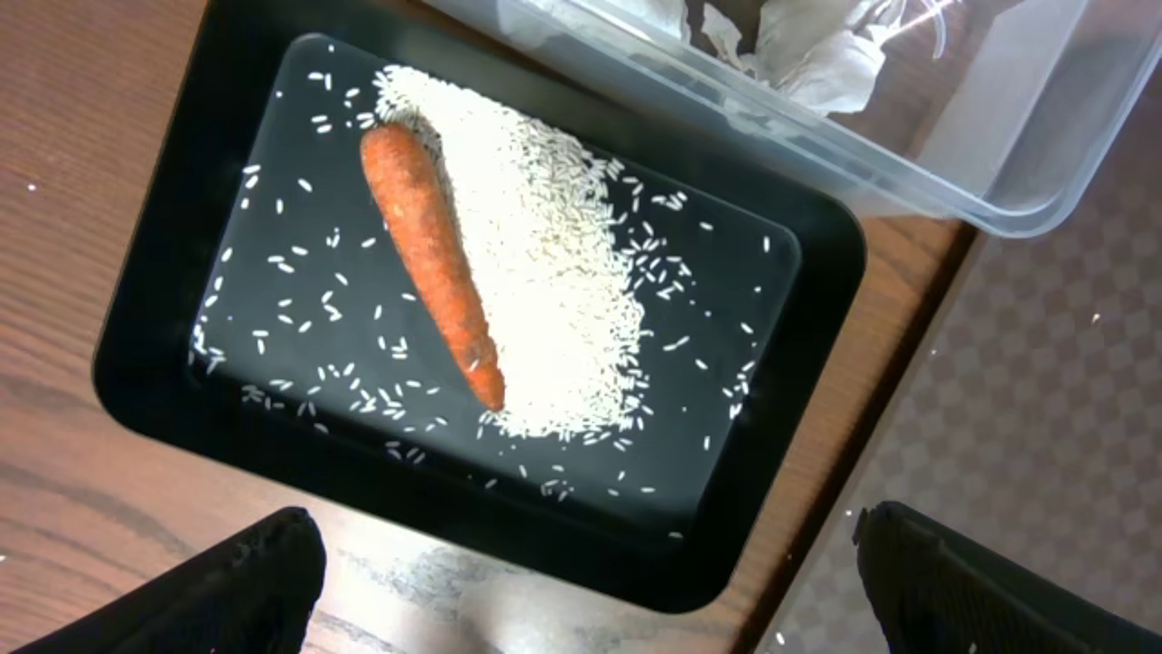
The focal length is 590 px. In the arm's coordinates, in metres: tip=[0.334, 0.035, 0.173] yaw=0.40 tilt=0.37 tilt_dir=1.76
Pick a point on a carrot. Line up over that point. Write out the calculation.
Carrot: pixel (396, 162)
Where the gripper would land: (552, 366)
Offset right in the image ≈ -0.063 m
Offset up in the image ≈ 0.086 m
Image right, in the arm's axes = (cos(yaw), sin(yaw)) = (cos(0.40), sin(0.40)) = (0.921, 0.389)
Image up, in the arm's axes = (-sin(yaw), cos(yaw)) = (-0.389, 0.921)
Move = offset right * image right + offset up * image up = -0.063 * (0.921, 0.389) + 0.086 * (-0.389, 0.921) = (-0.091, 0.055) m
Goal = tip + move = (0.334, 0.035) + (-0.091, 0.055) = (0.243, 0.090) m
Distance to move = sqrt((-0.091)^2 + 0.055^2) = 0.106 m
Lined up already (within 0.02 m)? 0.106 >= 0.02, so no
